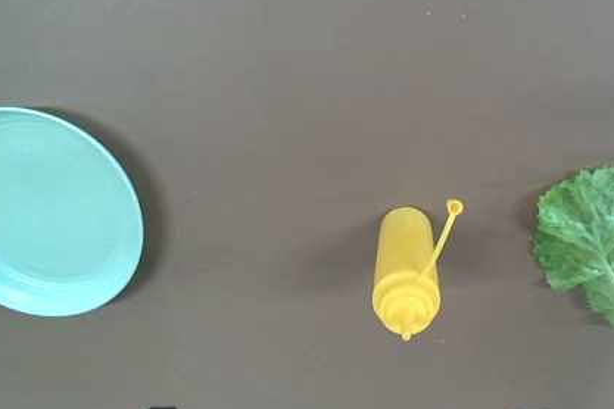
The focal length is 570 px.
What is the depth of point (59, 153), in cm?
50.0
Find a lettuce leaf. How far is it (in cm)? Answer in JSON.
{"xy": [597, 222], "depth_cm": 49.8}
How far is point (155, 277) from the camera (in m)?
0.55
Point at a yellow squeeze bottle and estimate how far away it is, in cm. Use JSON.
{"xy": [407, 294], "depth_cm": 38.3}
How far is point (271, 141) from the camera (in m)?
0.50
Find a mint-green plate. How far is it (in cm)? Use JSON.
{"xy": [27, 206], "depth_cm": 51.9}
